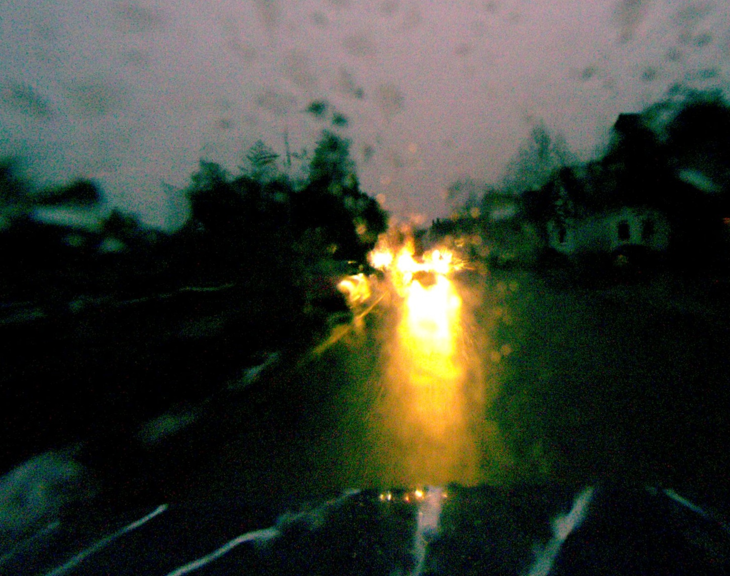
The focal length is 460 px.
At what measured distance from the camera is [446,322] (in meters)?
11.0

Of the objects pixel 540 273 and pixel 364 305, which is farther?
pixel 540 273

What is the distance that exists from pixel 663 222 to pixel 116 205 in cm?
5296

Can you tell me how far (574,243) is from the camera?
40560 mm

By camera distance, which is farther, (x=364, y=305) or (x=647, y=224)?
(x=647, y=224)

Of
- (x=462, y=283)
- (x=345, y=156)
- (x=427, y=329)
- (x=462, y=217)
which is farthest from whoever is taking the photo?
(x=462, y=217)

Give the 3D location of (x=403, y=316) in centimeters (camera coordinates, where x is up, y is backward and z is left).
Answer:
(-79, -1257, -116)

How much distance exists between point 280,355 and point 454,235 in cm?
6044

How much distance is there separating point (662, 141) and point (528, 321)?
14.5 meters

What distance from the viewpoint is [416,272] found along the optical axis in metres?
27.7

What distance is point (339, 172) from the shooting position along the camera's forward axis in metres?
43.7

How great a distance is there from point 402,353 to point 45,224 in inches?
659

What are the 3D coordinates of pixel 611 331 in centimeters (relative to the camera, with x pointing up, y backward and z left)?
(-93, -890, -518)

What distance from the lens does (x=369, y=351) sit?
831 centimetres

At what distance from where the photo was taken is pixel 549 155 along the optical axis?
29.6 m

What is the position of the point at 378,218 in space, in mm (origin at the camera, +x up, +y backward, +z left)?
(7021, -45888, -1700)

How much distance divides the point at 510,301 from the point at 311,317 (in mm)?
8207

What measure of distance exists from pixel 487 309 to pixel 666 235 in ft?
62.6

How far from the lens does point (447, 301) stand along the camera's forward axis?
639 inches

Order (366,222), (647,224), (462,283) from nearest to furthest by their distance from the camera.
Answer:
(462,283) < (647,224) < (366,222)

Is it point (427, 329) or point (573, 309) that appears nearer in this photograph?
point (427, 329)

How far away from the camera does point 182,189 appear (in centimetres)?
3768

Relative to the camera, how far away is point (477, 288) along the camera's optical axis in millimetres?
21325
